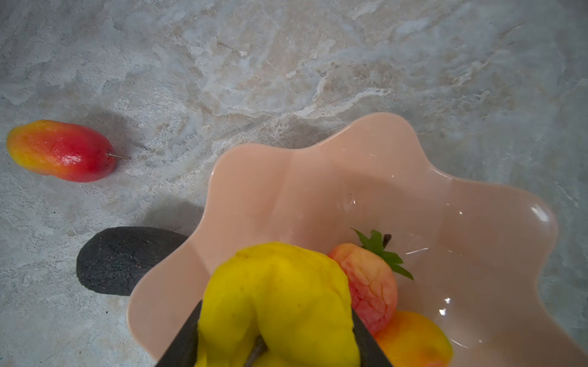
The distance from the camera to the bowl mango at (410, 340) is 4.6 inches.
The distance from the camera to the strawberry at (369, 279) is 4.9 inches.
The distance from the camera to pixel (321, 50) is 8.1 inches.
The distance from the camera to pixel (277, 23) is 8.3 inches.
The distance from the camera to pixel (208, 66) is 8.2 inches.
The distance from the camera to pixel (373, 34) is 8.1 inches.
